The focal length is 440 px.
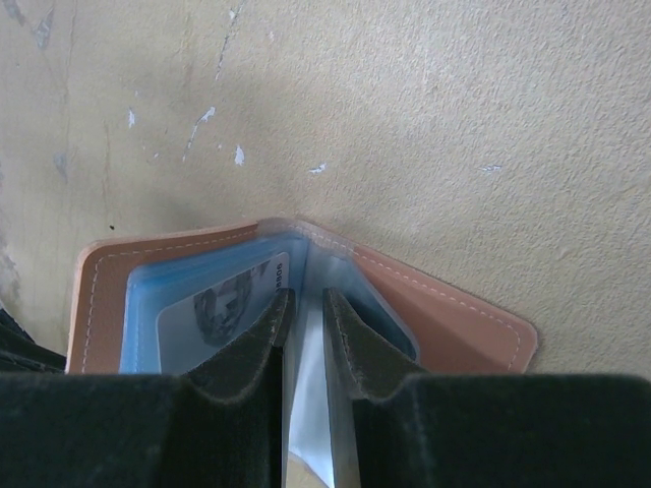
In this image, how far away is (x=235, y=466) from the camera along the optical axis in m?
0.05

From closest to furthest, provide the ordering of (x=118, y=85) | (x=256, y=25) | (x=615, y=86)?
(x=615, y=86), (x=256, y=25), (x=118, y=85)

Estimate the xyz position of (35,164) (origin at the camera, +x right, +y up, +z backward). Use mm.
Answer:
(-185, 51, -275)

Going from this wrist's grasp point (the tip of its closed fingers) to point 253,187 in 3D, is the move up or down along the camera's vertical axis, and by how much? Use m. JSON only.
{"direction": "up", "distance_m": 0.039}

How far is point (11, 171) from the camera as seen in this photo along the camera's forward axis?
300 millimetres

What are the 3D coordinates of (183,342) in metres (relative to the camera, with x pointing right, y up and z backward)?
(-0.036, -0.025, -0.111)

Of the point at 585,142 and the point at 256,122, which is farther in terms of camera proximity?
the point at 256,122

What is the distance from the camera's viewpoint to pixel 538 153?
4.18 inches

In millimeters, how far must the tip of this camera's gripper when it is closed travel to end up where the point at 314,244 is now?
18

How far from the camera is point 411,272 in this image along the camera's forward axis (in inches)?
5.25

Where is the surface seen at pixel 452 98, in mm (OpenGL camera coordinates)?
(32, 38, -115)

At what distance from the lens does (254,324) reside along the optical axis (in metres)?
0.11

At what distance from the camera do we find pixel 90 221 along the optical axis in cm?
24.8

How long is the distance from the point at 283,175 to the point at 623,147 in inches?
3.87

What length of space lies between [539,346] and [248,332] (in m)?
0.08

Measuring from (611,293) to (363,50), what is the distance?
90 mm

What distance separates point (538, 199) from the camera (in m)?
0.11

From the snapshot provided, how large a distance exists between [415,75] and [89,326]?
0.10 metres

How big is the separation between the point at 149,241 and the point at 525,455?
9.5cm

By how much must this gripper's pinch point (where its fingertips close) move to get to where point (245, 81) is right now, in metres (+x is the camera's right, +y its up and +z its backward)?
(-0.022, 0.074, -0.005)

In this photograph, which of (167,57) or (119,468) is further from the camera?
(167,57)

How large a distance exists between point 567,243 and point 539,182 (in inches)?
0.63

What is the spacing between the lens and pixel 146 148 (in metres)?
0.20

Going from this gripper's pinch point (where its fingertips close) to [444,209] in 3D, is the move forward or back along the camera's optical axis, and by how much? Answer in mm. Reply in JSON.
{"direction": "back", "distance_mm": 26}

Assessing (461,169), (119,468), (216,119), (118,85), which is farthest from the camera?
(118,85)

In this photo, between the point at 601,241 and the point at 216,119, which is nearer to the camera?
the point at 601,241

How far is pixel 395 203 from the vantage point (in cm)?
13.2
